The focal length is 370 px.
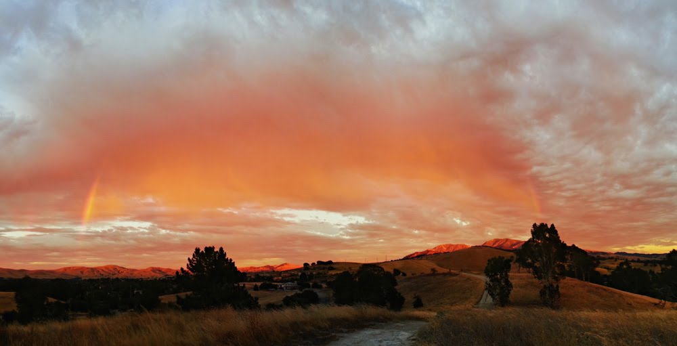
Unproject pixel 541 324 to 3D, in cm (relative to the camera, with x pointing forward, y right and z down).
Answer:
(1275, 697, 521)

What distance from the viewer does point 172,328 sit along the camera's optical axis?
1179 centimetres

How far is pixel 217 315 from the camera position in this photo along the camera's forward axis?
1484 centimetres

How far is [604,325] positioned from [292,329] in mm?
10970

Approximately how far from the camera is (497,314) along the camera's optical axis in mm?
17547

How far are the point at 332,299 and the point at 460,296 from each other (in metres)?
25.9

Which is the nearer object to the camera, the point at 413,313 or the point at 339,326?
the point at 339,326

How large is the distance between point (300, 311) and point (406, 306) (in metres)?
55.6

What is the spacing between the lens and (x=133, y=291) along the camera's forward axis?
69.1 metres

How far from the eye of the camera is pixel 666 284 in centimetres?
5619

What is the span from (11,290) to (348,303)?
7063cm

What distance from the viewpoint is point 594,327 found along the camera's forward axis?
11.9 metres

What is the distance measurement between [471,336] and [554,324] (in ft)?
10.2

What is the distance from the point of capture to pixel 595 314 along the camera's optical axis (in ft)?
55.4

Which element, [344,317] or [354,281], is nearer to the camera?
[344,317]

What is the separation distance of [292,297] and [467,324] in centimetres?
4435

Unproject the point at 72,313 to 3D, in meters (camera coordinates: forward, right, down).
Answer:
(37.25, -26.70, 14.15)

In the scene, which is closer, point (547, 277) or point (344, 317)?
point (344, 317)

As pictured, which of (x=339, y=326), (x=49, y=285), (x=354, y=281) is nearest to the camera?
(x=339, y=326)

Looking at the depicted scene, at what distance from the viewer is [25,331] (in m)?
11.2

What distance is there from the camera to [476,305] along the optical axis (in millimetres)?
59250

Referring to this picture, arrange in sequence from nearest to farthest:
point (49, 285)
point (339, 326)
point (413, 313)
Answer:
point (339, 326)
point (413, 313)
point (49, 285)

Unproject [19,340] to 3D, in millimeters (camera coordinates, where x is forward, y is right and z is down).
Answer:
(10000, -8591, 4510)
